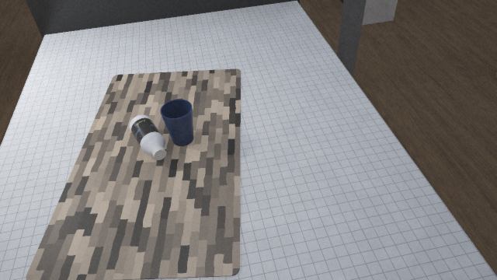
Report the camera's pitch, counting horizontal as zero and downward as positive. 43°.
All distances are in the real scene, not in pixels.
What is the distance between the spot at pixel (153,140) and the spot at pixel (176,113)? 96mm.
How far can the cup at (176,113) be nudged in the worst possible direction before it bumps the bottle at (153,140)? 17mm.
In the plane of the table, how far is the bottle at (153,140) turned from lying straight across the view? 58°.
